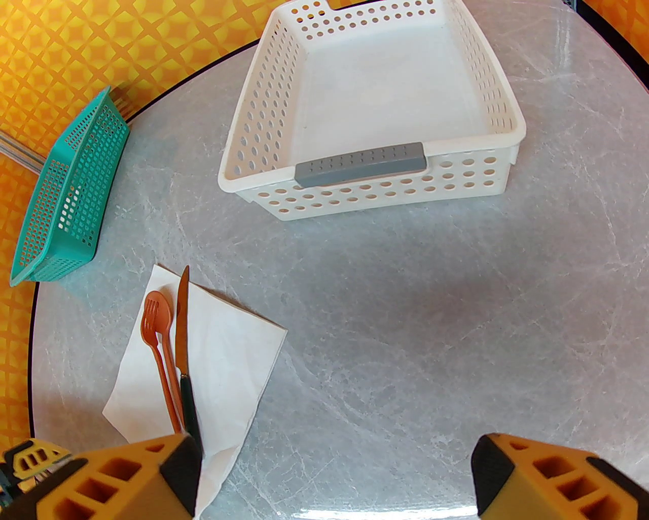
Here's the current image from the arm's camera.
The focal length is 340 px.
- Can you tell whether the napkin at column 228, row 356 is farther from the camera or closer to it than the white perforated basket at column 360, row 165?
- Farther
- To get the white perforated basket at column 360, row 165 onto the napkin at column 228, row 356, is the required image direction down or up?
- Down
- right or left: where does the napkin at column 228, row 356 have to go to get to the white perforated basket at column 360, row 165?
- Right
